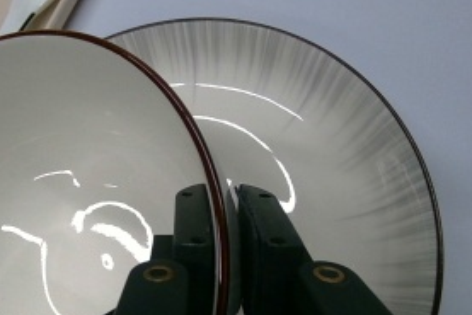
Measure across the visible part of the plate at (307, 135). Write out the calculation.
Real size ≈ 13.6 cm
Edge pixels: (172, 21), (442, 258)
Size in pixels = √((442 - 172)² + (258 - 21)²) = 359 px
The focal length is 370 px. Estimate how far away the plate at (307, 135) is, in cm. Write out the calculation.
Depth = focal length × real size / size in pixels = 370 × 13.6 / 359 = 14.0 cm
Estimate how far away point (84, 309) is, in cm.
16.5
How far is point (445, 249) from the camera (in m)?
0.138
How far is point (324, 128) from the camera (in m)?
0.145
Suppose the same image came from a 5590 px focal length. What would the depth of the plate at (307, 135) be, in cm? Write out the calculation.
Depth = focal length × real size / size in pixels = 5590 × 13.6 / 359 = 211.8 cm
